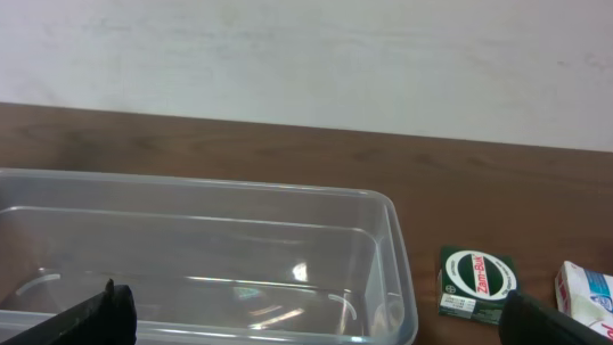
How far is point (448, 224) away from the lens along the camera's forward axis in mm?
393

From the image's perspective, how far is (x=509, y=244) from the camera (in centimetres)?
36.7

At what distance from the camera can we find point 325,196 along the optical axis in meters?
0.269

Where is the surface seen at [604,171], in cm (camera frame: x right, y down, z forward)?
(41.6, -0.2, 49.9)

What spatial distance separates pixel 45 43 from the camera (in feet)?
2.036

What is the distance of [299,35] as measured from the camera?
541 millimetres

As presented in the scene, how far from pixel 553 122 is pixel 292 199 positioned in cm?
46.9

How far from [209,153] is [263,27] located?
199 mm

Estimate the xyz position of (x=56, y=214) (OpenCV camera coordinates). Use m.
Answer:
(-0.196, 0.033, 0.293)

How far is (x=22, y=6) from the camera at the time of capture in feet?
1.952

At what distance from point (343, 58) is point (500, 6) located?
21.6 centimetres

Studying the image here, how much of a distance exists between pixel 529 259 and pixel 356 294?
7.12 inches

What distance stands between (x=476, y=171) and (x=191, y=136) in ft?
1.369

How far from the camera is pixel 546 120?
0.537 metres

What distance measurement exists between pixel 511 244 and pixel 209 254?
0.295m

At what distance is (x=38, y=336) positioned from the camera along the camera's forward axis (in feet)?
0.219

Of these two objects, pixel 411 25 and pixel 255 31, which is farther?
pixel 255 31

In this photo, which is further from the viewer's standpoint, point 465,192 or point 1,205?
point 465,192

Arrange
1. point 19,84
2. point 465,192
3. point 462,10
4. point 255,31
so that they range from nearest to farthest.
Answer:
point 465,192 < point 462,10 < point 255,31 < point 19,84

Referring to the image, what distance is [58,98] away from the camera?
670 millimetres

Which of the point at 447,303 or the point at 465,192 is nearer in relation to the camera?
the point at 447,303

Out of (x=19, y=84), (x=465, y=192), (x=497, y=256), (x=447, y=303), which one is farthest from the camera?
(x=19, y=84)

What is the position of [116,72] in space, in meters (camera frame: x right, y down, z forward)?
(-0.314, -0.166, 0.623)
